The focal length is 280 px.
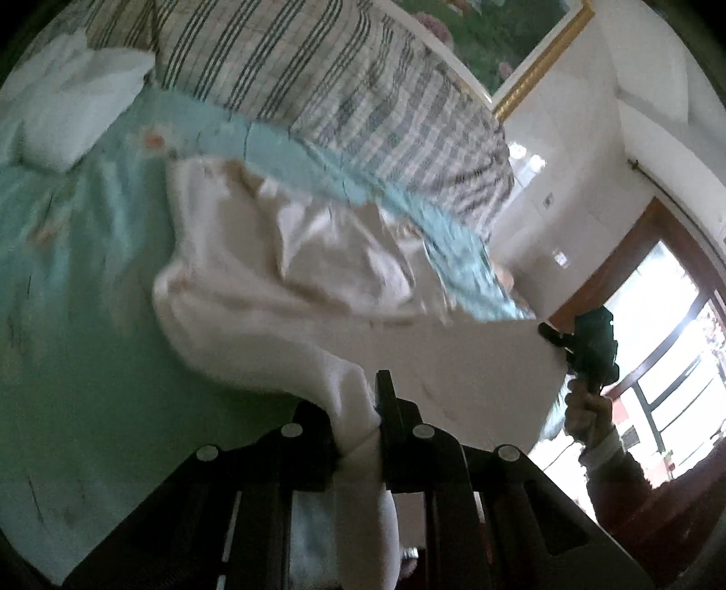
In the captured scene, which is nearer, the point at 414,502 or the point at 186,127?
the point at 414,502

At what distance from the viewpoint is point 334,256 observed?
1.214 ft

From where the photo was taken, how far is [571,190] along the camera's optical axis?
1.513 metres

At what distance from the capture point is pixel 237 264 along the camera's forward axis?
0.278m

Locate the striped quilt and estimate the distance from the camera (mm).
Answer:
(318, 76), 460 mm

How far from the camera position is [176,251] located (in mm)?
233

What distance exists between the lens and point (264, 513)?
4.9 cm

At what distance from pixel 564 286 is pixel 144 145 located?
261.5cm

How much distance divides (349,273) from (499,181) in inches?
40.72

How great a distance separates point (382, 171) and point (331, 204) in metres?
0.344

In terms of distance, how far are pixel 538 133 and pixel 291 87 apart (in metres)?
1.311

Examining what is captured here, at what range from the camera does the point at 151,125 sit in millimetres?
305

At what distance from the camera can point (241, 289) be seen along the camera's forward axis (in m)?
0.261

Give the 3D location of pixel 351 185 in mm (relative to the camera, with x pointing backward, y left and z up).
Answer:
(-642, 15, 290)

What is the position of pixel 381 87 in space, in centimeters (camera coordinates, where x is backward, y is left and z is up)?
(-52.9, -5.9, 52.3)

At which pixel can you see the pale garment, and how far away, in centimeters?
[282, 317], 28.0 centimeters

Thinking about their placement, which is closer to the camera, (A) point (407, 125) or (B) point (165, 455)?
(B) point (165, 455)

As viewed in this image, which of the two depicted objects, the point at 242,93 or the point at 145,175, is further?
the point at 242,93

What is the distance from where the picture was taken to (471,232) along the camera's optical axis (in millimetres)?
1074
